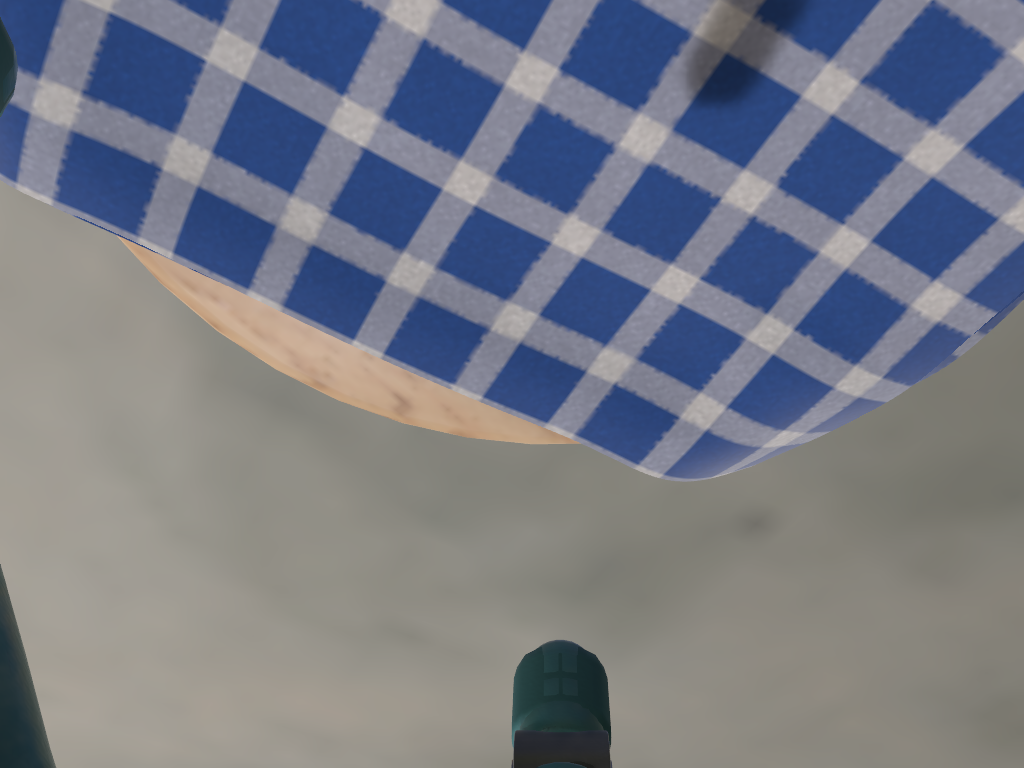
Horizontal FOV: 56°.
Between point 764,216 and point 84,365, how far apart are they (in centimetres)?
77.6

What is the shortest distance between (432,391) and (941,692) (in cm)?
107.2

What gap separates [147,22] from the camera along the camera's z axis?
0.24 metres

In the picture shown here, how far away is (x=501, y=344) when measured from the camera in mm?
294

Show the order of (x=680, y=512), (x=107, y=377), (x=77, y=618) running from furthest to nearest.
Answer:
(x=77, y=618) → (x=680, y=512) → (x=107, y=377)

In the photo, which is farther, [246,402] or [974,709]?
[974,709]

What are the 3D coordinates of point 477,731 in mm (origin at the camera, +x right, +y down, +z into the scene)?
(-45, 451, 1242)

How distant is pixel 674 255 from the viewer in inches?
10.82

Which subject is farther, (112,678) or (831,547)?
(112,678)

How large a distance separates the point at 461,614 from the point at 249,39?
923 mm

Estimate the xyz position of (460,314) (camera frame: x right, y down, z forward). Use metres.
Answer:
(-0.015, -0.021, 0.288)

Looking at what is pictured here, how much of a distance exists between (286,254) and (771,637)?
3.156 ft

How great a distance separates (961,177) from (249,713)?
3.874 feet

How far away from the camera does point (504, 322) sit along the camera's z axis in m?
0.29

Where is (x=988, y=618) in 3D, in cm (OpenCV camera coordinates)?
(53.3, 26.2, 107.0)

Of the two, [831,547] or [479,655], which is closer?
[831,547]

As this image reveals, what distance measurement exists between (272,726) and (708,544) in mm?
637

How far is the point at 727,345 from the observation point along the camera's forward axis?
29.3 centimetres

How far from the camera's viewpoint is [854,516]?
0.98 metres

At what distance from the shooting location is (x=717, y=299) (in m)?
0.28

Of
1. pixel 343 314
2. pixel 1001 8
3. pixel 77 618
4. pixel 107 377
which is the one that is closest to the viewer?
pixel 1001 8

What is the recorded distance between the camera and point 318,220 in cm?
27.1

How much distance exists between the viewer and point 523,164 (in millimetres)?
259
